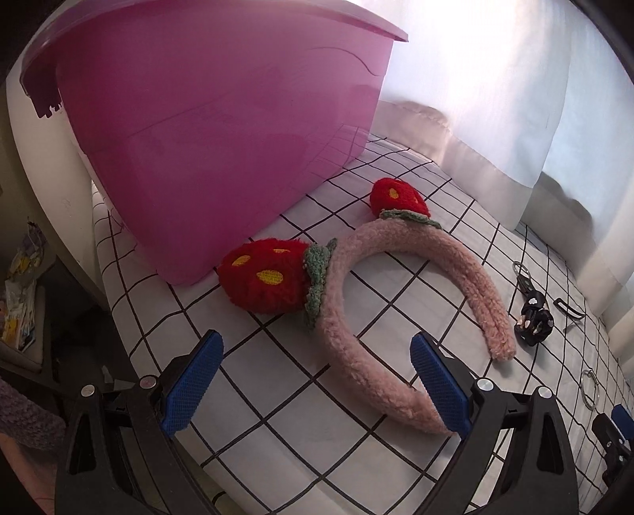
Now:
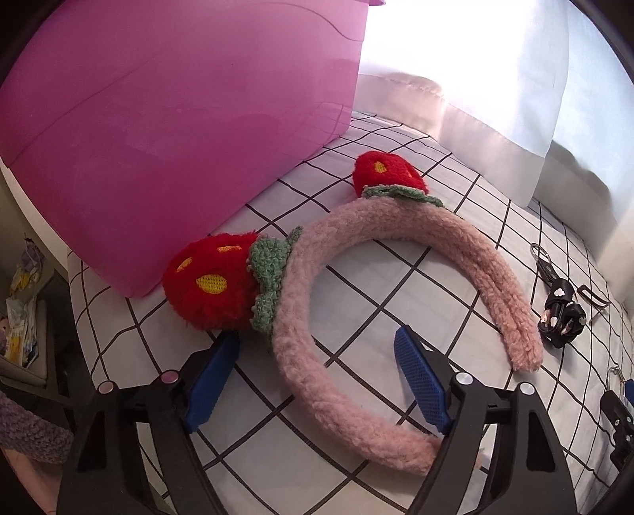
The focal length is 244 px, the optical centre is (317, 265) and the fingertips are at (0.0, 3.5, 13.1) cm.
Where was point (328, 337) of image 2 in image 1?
[351, 321]
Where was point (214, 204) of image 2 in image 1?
[254, 212]
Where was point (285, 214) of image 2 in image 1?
[314, 225]
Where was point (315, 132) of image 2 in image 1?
[336, 154]
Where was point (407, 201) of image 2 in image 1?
[414, 223]
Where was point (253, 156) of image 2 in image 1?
[290, 174]
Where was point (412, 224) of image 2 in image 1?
[417, 241]
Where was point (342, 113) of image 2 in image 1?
[357, 135]
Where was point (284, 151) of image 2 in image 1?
[311, 170]
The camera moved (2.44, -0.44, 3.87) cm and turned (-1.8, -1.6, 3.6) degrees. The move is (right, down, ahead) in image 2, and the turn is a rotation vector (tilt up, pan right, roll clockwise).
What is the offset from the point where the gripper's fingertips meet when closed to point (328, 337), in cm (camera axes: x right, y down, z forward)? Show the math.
Same point in image 1: (351, 321)
Lens distortion: small
Without the rotation = (351, 321) rotated by (1.8, 1.6, -3.6) degrees = (361, 311)
Parallax in x = 361 - 328 = 33 px
Pixels from centre = 361 - 317 = 44 px
Depth = (focal length * move right - pixels from centre * move ahead) / parallax = (244 * 2.44 - 44 * 3.87) / 33 = (595.36 - 170.28) / 33 = 425.08 / 33 = 12.9 cm
Right of the camera = (x - centre x) * depth / focal length = (328 - 317) * 12.9 / 244 = 0.6 cm
Down from the camera = (y - centre y) * depth / focal length = (337 - 265) * 12.9 / 244 = 3.8 cm
From the fingertips = (right, down, depth) - fingertips = (0.6, 3.8, 12.9) - (0.0, 3.5, 13.1) = (0.6, 0.3, -0.2) cm
Would closing now pinch that exact spot? yes
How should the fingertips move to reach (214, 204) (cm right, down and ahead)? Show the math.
Same point in image 1: (254, 212)
Lens distortion: too large to triangulate
Depth ~ 14.7 cm
Right of the camera ~ -6.8 cm
Down from the camera ~ -4.0 cm
From the fingertips = (right, down, depth) - fingertips = (-6.8, -4.0, 14.7) - (0.0, 3.5, 13.1) = (-6.8, -7.5, 1.6) cm
Would closing now pinch that exact spot? no
